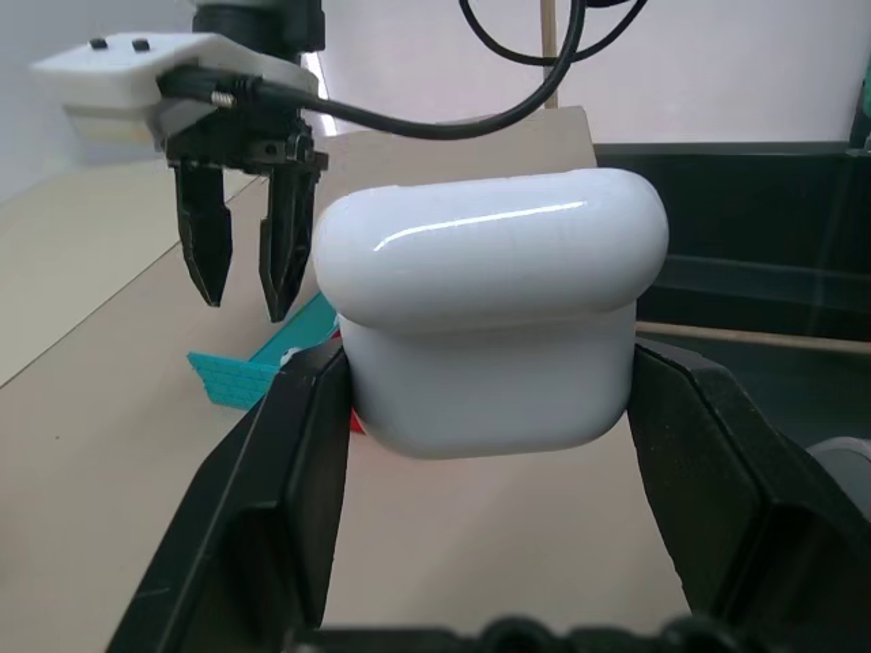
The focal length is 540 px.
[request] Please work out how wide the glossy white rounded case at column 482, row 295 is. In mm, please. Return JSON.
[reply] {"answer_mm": 45}
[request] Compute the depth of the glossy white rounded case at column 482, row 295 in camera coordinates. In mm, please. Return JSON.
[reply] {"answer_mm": 73}
